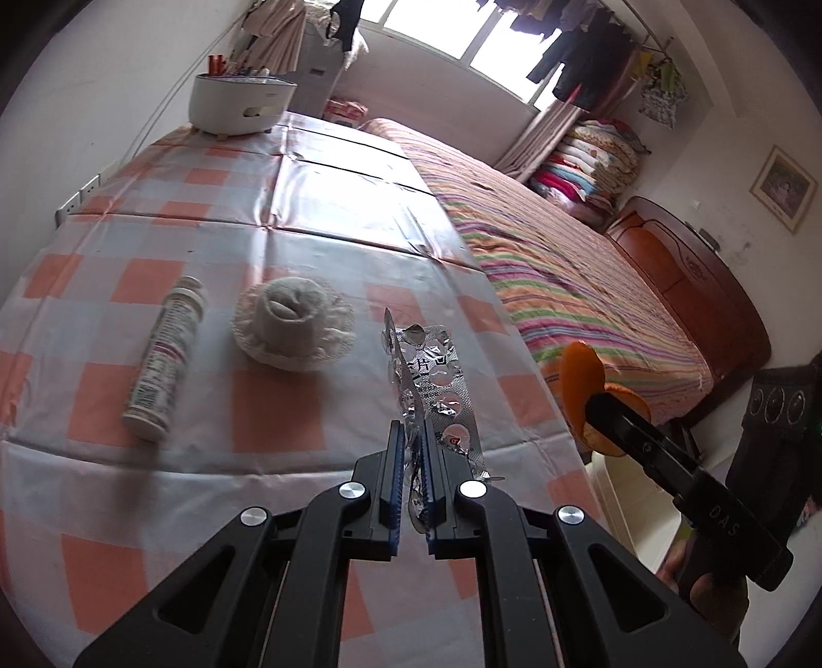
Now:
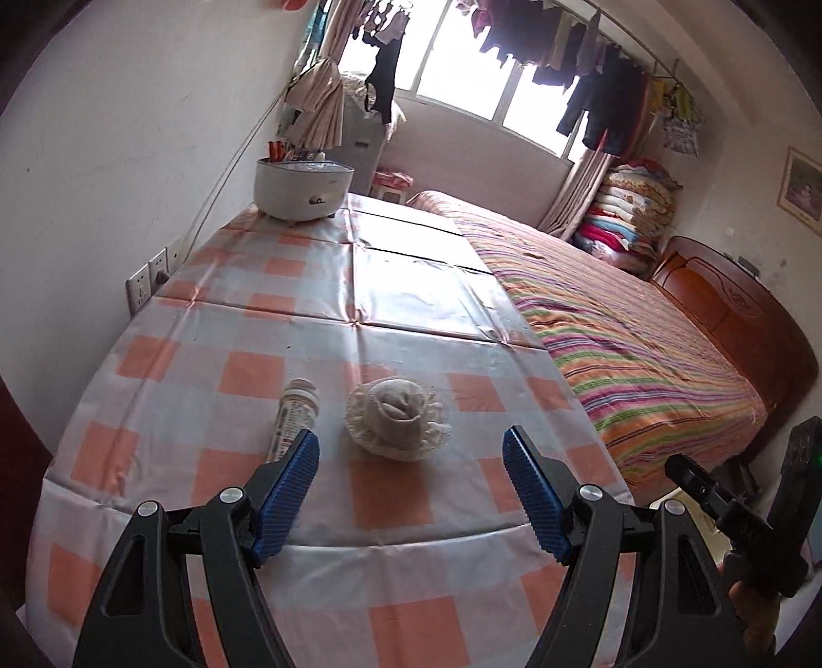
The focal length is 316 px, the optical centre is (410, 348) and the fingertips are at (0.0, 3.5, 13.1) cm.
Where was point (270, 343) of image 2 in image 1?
[172, 248]
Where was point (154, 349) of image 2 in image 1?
[60, 266]
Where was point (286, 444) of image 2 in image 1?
[158, 348]
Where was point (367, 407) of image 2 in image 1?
[256, 308]
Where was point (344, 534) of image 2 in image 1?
[220, 459]
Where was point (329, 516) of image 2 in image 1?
[203, 437]
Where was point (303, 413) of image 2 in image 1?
[183, 314]
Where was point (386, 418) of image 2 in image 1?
[272, 317]
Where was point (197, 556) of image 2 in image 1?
[61, 488]
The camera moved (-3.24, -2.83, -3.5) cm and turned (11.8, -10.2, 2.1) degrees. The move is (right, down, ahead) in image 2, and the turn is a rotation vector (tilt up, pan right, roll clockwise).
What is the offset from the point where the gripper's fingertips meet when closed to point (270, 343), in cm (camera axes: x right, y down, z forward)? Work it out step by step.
In image 1: (172, 248)
Lens distortion: too large to triangulate
Estimated depth ≈ 29.3 cm
Right of the camera ≈ -14.0 cm
Down from the camera ≈ -0.5 cm
Offset = (right, down, depth) - fingertips = (-14.0, -0.5, 29.3) - (0.0, 3.5, 13.1) = (-14.0, -4.0, 16.2) cm
Between the fingers? no
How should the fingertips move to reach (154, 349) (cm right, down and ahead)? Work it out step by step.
In image 1: (60, 266)
Lens distortion: too large to triangulate
Estimated depth ≈ 22.9 cm
Right of the camera ≈ -24.5 cm
Down from the camera ≈ 0.1 cm
Offset = (right, down, depth) - fingertips = (-24.5, 0.1, 22.9) - (0.0, 3.5, 13.1) = (-24.5, -3.4, 9.8) cm
Between the fingers? no
